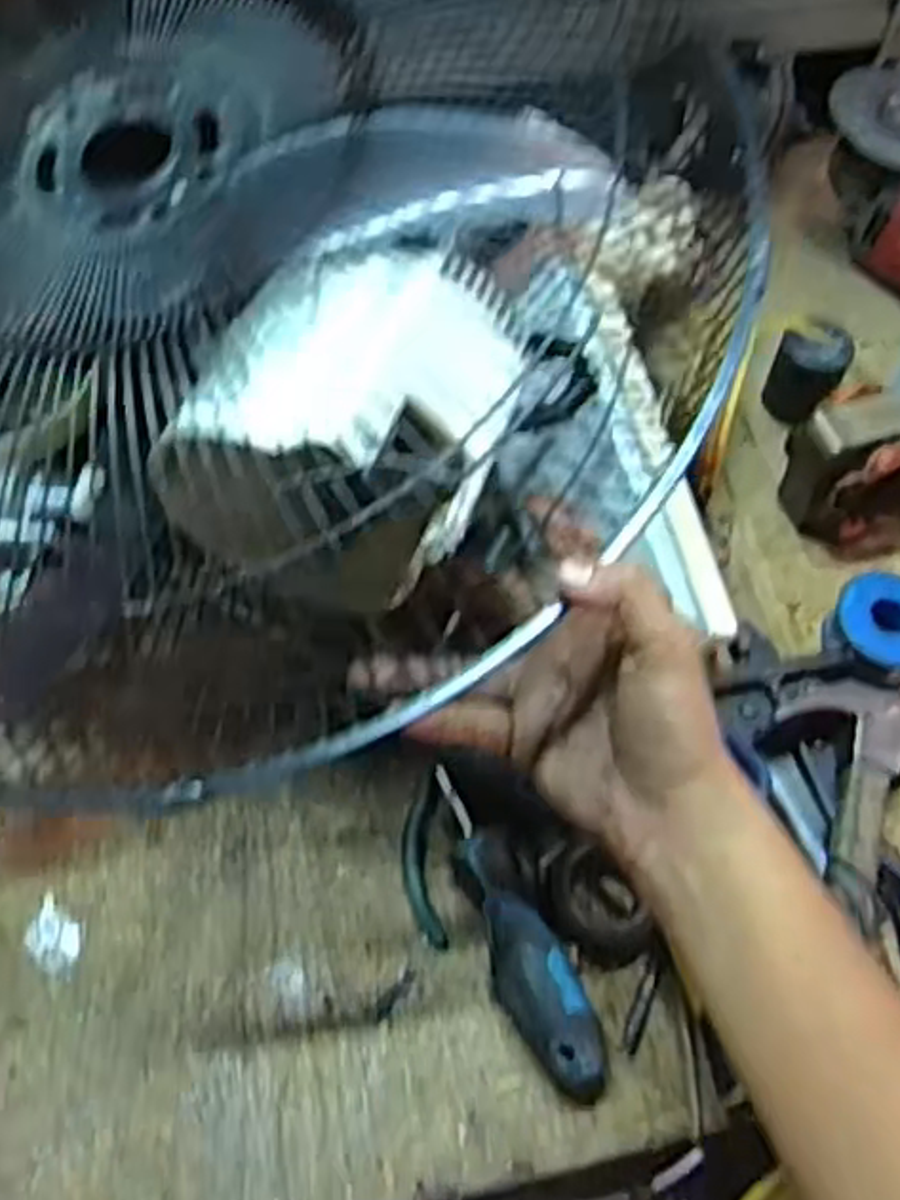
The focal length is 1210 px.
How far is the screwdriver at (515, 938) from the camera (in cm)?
53.7
